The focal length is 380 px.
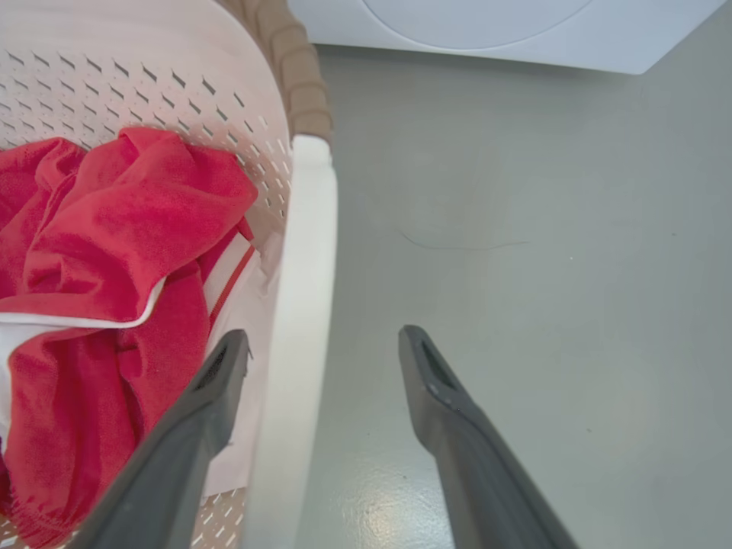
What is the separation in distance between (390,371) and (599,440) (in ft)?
0.407

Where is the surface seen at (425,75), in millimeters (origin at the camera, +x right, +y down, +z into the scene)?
(36, -124, 238)

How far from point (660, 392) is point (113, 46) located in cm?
32.1

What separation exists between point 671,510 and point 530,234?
0.578 feet

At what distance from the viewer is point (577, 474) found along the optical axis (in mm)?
227

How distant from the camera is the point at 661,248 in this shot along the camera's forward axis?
0.234 metres

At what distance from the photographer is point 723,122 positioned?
236mm

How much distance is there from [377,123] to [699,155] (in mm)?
188

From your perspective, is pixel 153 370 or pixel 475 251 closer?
pixel 153 370

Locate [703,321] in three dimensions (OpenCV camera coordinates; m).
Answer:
(0.192, 0.027, 0.232)

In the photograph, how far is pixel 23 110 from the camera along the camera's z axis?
0.163 meters

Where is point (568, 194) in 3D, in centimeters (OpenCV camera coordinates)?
(11.8, -4.7, 23.6)

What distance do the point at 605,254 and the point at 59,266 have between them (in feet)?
0.916

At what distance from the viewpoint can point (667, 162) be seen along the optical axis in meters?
0.236

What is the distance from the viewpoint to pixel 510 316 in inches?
9.15

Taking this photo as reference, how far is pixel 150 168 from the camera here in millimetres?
145

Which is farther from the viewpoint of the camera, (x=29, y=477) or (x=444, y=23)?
(x=444, y=23)

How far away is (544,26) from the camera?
0.180 m

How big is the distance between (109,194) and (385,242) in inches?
5.93

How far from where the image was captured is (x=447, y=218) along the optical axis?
0.236 metres
